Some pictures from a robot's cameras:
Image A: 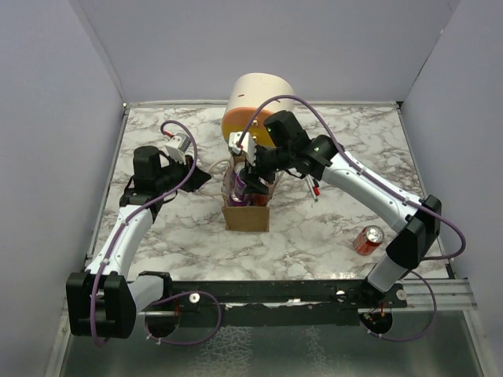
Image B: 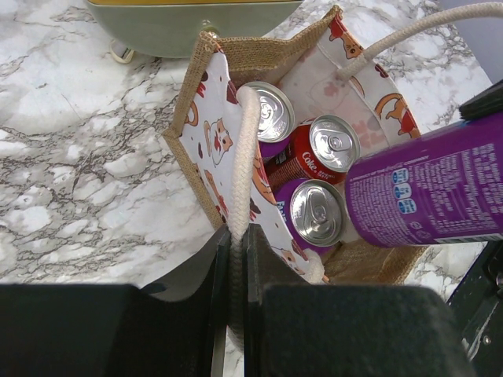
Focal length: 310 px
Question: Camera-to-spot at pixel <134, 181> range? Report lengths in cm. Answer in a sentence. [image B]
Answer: The spot at pixel <134, 181> has a depth from the camera of 30.4 centimetres.

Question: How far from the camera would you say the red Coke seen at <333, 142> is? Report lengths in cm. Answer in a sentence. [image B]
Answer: The depth of the red Coke seen at <333, 142> is 26.5 centimetres.

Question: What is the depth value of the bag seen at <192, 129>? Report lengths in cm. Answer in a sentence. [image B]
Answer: The scene depth at the bag seen at <192, 129> is 27.5 centimetres.

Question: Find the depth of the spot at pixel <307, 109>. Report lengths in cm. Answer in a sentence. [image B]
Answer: The camera sees the spot at pixel <307, 109> at a depth of 32.5 centimetres.

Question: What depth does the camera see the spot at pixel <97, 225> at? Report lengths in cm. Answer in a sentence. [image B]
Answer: From where the picture was taken, the spot at pixel <97, 225> is about 28.0 centimetres away.

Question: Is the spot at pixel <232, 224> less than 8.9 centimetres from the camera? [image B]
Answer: No

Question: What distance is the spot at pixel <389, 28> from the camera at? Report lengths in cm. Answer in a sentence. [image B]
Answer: Along the camera's viewing axis, the spot at pixel <389, 28> is 54.3 centimetres out.

